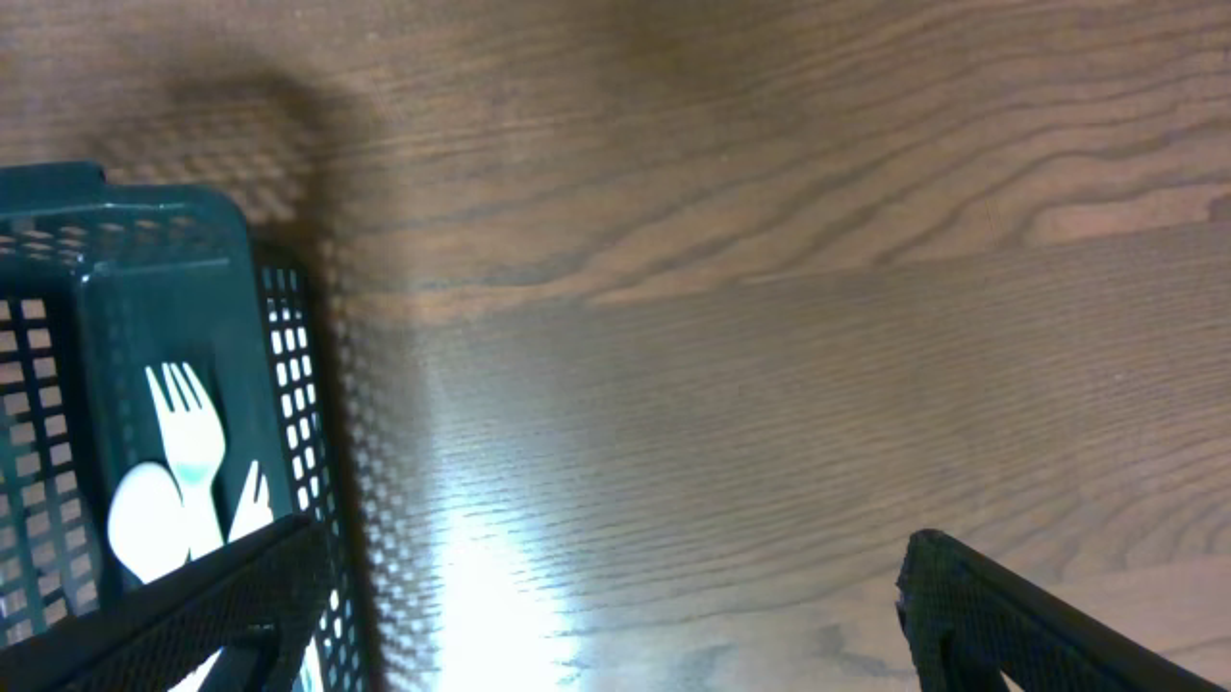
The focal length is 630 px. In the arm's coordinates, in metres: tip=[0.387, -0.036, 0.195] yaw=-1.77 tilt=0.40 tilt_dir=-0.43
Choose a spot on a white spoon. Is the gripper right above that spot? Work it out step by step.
White spoon: pixel (147, 535)
Going straight down, the gripper lands at: (570, 401)
Error right in the image ≈ -0.187 m
Error up in the image ≈ -0.057 m
Image right, in the arm's axes = (cos(yaw), sin(yaw)) = (cos(-1.77), sin(-1.77)) = (-0.198, -0.980)
Image up, in the arm's axes = (-sin(yaw), cos(yaw)) = (0.980, -0.198)
Move = error right × image right + error up × image up = -0.187 × (-0.198, -0.980) + (-0.057) × (0.980, -0.198) = (-0.019, 0.195) m
Target = tip + move = (0.387, -0.036) + (-0.019, 0.195) = (0.368, 0.159) m
Distance to move = √((-0.019)² + 0.195²) = 0.196 m
Lined up (within 0.02 m)? 0.196 ≥ 0.02, so no
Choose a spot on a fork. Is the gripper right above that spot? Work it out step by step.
Fork: pixel (189, 425)
Going straight down, the gripper lands at: (570, 401)
Error right in the image ≈ -0.171 m
Error up in the image ≈ -0.009 m
Image right, in the arm's axes = (cos(yaw), sin(yaw)) = (cos(-1.77), sin(-1.77)) = (-0.198, -0.980)
Image up, in the arm's axes = (-sin(yaw), cos(yaw)) = (0.980, -0.198)
Move = error right × image right + error up × image up = -0.171 × (-0.198, -0.980) + (-0.009) × (0.980, -0.198) = (0.025, 0.169) m
Target = tip + move = (0.387, -0.036) + (0.025, 0.169) = (0.412, 0.133) m
Distance to move = √(0.025² + 0.169²) = 0.171 m
Lined up (within 0.02 m)? 0.171 ≥ 0.02, so no
